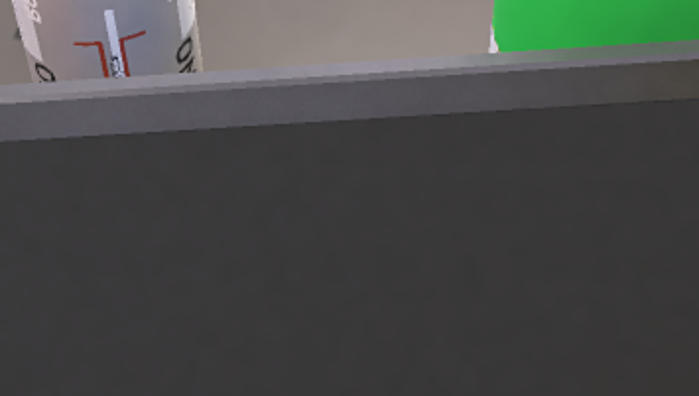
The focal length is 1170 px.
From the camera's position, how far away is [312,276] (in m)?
0.246

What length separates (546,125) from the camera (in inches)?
9.15

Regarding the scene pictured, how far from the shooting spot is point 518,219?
242 millimetres

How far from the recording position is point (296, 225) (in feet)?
0.787

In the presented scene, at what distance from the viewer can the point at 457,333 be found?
255 mm
